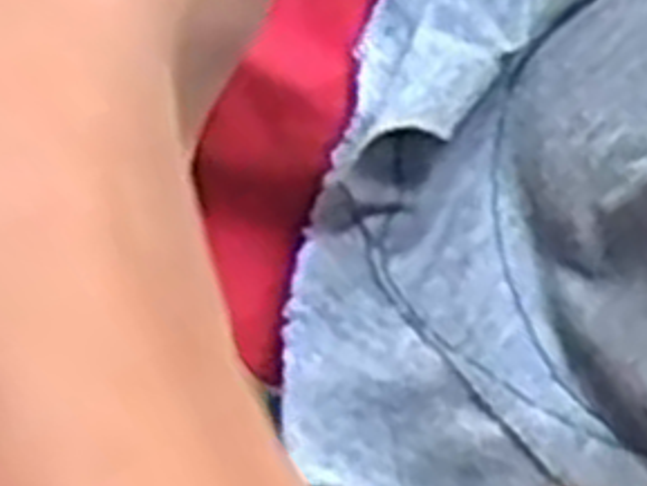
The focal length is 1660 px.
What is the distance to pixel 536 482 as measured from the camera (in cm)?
24.5

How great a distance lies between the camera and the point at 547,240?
0.860 ft

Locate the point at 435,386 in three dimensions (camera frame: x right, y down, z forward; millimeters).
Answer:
(17, 22, 256)

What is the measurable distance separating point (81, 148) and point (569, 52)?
0.582 feet

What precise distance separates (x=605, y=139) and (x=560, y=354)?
34 millimetres

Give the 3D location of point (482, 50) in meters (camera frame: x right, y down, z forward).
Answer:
(0.025, -0.031, 0.262)

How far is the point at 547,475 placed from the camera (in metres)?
0.245

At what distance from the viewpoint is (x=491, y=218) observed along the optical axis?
0.268 metres

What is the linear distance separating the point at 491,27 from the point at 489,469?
0.231ft

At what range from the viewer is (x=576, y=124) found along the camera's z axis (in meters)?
0.262

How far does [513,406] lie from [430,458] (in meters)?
0.015

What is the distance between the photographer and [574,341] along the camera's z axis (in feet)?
0.833

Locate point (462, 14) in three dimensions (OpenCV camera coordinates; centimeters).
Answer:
(2.2, -3.7, 26.7)

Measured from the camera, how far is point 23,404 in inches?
3.54

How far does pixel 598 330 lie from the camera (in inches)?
9.81

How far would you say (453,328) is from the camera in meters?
0.259

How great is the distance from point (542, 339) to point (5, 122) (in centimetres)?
16.9

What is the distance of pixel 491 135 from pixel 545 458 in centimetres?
5.6
